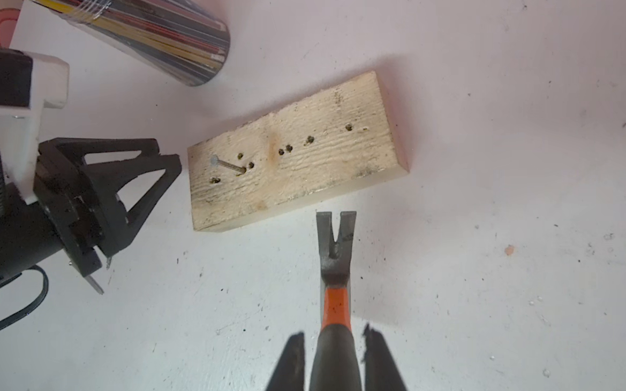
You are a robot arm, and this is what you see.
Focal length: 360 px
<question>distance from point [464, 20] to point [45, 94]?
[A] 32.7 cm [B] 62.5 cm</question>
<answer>A</answer>
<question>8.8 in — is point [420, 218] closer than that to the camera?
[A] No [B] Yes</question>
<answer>A</answer>
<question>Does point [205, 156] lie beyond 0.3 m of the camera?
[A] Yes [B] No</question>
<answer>A</answer>
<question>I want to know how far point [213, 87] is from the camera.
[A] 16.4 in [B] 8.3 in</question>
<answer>A</answer>
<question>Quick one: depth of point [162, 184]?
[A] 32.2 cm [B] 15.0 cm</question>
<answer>A</answer>
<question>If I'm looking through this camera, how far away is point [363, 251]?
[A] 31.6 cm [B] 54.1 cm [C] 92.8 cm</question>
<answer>A</answer>
